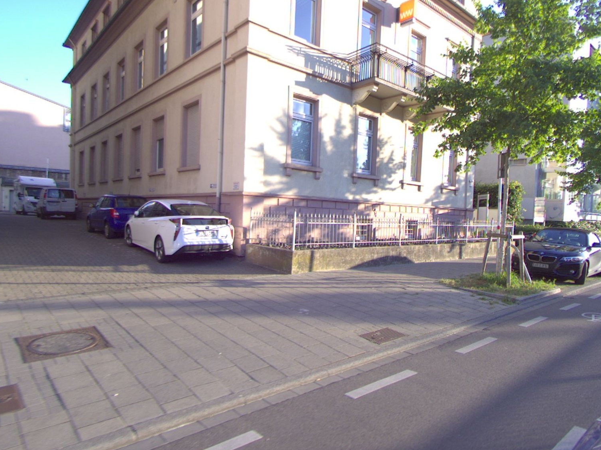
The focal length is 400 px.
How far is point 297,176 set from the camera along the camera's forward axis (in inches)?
459

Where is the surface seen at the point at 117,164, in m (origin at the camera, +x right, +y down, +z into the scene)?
(-9.25, -2.93, 19.78)

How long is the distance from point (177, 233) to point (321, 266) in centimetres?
344

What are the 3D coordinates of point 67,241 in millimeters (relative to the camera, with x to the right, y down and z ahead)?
(-7049, 476, 11837)

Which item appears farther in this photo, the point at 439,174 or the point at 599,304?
the point at 439,174

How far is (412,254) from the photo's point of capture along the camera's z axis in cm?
1209

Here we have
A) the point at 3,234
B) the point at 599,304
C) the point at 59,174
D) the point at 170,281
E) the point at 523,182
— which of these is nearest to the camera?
the point at 170,281

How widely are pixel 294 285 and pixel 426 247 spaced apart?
6.45 m

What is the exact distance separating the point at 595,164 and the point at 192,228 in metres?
15.3

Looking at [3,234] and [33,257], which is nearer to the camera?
[33,257]

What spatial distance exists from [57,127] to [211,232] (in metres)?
48.2

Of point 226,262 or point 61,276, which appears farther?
point 226,262

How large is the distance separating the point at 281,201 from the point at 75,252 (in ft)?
18.1

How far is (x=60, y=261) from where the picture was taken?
8659 mm

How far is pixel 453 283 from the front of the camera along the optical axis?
8.67 m

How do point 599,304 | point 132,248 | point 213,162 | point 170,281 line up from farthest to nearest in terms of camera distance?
point 213,162, point 132,248, point 599,304, point 170,281

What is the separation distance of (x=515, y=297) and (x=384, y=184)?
7.31 m

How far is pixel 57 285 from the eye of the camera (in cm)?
659

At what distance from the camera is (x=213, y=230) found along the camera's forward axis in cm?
949

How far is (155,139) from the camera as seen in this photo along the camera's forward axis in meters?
15.8

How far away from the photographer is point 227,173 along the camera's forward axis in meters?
11.2

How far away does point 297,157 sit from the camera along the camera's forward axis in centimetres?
1180

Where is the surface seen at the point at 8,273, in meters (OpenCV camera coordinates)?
(-5.44, 0.87, 7.25)
